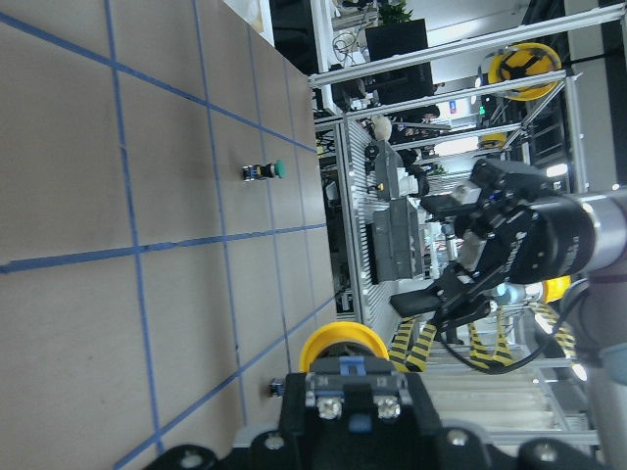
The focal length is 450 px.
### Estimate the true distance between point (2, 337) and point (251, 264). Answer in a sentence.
The Euclidean distance from point (2, 337) to point (251, 264) measures 0.535 m.

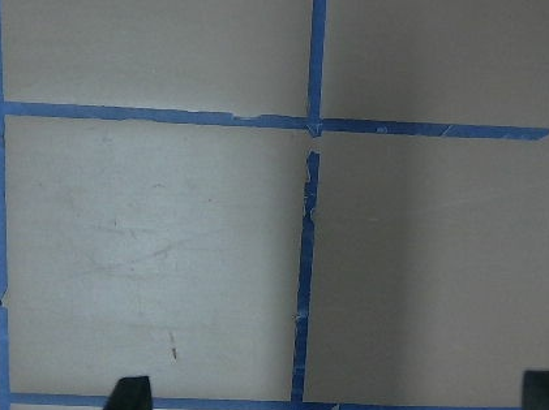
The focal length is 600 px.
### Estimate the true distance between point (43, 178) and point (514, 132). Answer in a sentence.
The Euclidean distance from point (43, 178) to point (514, 132) measures 0.369 m.

